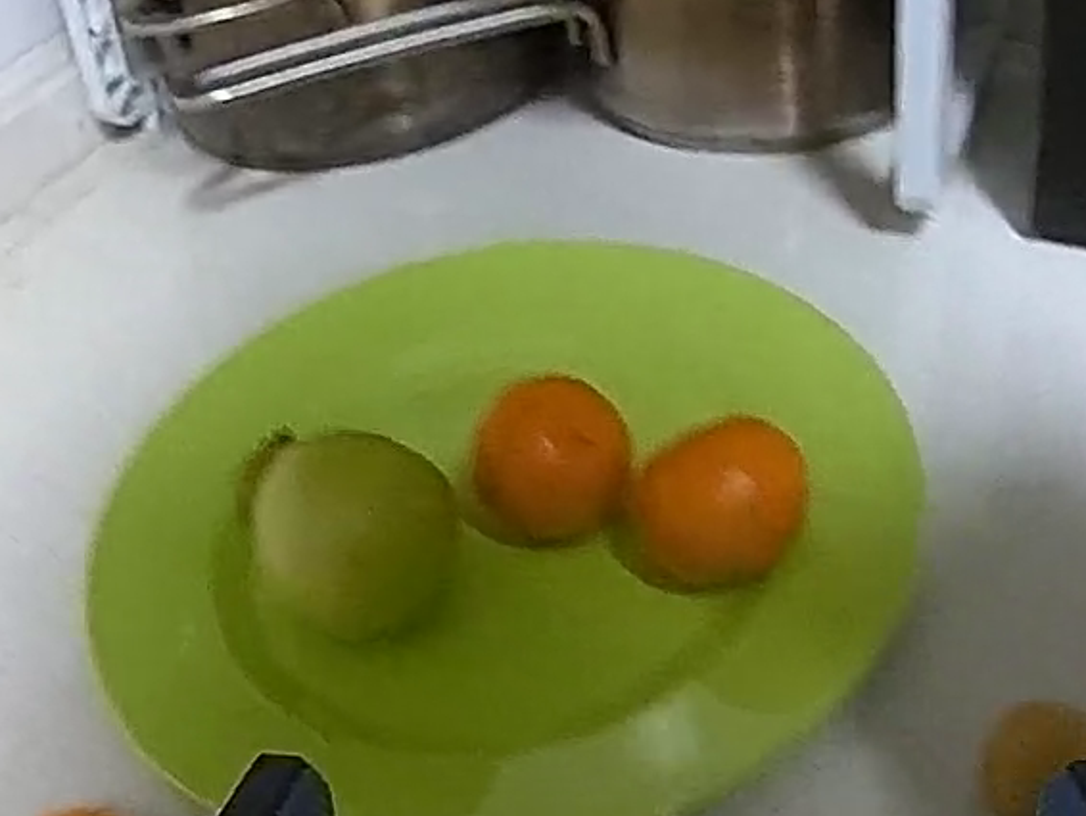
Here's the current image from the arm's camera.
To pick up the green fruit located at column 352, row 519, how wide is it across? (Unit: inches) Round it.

2 in

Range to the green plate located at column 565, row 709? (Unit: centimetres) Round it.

26 cm

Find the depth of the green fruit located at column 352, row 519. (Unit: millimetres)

258 mm

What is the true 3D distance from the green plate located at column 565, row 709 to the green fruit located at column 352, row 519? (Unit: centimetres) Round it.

6 cm

